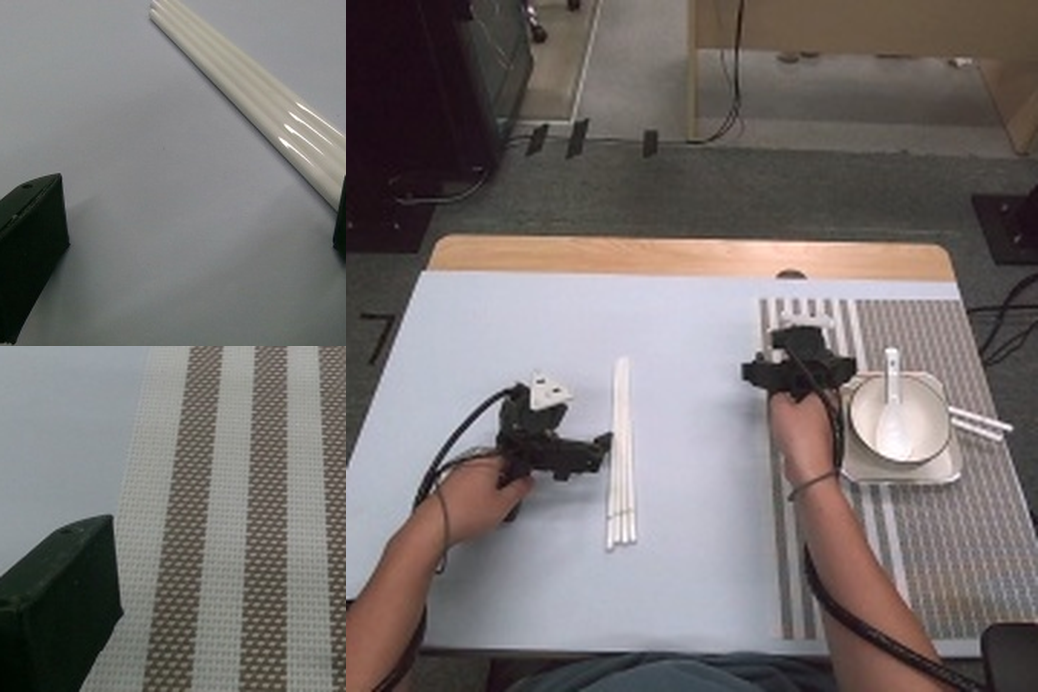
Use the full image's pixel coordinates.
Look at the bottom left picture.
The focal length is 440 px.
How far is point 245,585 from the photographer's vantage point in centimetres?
11.6

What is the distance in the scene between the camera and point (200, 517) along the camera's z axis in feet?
0.41

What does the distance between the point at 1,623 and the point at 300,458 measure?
0.315 feet

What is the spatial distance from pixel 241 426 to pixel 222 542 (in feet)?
0.13

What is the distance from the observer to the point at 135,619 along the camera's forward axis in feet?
0.38

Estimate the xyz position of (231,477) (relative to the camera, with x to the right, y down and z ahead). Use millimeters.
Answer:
(18, -12, 131)

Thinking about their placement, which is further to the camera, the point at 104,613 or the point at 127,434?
the point at 127,434

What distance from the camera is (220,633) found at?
111 millimetres

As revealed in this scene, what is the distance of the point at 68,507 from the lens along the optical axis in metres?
0.13

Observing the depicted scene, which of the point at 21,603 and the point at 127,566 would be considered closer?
the point at 21,603

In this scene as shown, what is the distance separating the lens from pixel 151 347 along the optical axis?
0.16 m

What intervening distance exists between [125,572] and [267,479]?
0.160ft

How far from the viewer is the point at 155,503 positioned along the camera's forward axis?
0.426 feet

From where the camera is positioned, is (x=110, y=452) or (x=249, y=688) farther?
(x=110, y=452)

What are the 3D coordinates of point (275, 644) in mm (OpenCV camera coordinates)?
(26, 31, 108)

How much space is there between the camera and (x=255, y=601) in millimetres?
114

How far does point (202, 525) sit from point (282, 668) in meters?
0.04
